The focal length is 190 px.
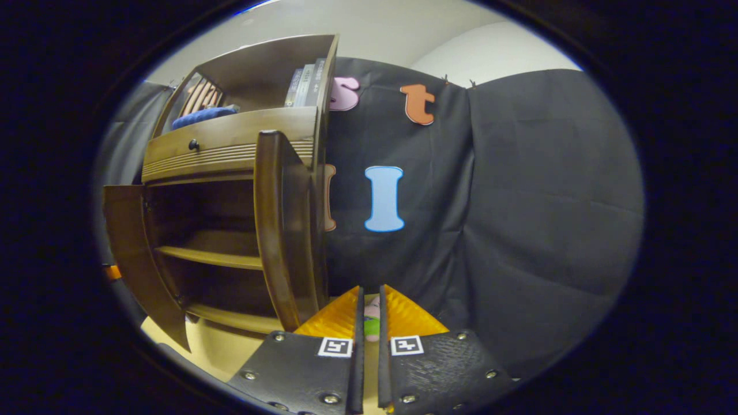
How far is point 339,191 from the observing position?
76.9 cm

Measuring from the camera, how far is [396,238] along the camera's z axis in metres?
0.896

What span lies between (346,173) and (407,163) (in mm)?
297

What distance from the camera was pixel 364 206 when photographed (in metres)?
0.814

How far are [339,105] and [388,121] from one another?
0.246 m

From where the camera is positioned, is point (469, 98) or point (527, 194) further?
point (469, 98)

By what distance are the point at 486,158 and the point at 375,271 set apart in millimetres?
889

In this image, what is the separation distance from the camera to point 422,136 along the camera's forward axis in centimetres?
85.1

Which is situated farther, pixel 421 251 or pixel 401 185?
pixel 421 251

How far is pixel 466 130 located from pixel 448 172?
333mm

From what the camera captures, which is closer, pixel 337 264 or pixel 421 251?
pixel 337 264

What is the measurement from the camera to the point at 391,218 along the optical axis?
862 mm

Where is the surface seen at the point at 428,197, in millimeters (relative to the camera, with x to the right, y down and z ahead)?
(294, -82, 894)

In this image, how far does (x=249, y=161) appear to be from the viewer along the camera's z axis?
0.978ft

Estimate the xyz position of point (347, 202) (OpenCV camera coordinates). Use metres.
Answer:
(-0.096, -0.048, 0.787)

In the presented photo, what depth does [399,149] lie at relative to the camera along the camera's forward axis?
0.828 metres

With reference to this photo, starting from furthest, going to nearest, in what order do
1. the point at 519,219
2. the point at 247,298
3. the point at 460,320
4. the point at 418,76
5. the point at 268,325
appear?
the point at 460,320 → the point at 418,76 → the point at 519,219 → the point at 247,298 → the point at 268,325

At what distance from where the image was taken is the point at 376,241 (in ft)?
2.808

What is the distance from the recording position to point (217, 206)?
624 millimetres

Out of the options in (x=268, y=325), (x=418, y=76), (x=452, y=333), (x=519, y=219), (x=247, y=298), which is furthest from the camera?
(x=418, y=76)

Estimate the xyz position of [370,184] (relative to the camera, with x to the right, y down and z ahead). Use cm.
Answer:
(0.2, -13.5, 80.6)

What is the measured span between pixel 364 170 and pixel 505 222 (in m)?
0.710

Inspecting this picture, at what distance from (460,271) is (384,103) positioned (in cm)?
114.3
